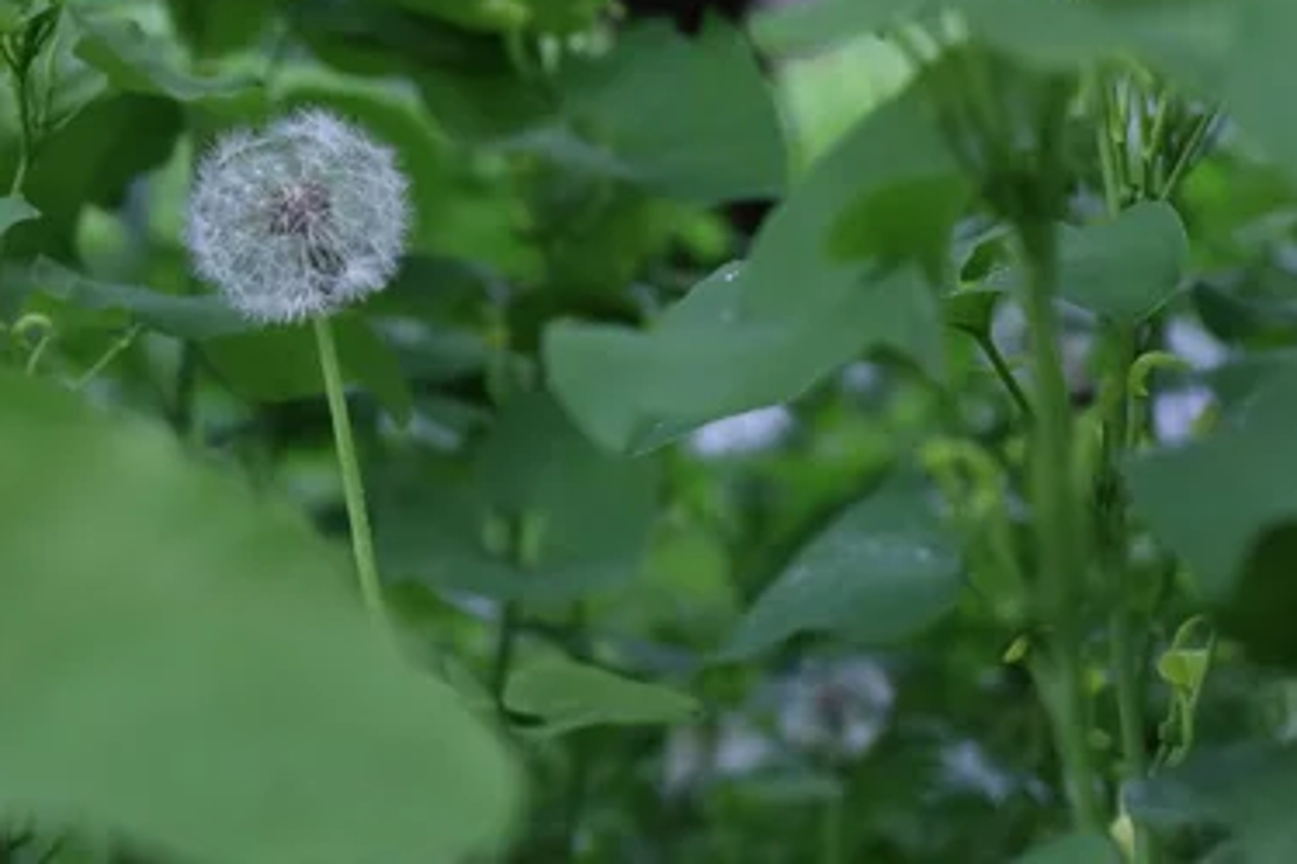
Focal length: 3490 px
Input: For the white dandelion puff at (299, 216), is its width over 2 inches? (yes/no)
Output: No.
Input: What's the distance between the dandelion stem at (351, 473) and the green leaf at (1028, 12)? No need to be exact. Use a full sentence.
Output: The estimated distance from the green leaf at (1028, 12) to the dandelion stem at (351, 473) is 8 inches.
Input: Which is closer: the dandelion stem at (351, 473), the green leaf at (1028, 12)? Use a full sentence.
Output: Checking the dandelion stem at (351, 473) against the green leaf at (1028, 12), the one with less depth is the green leaf.
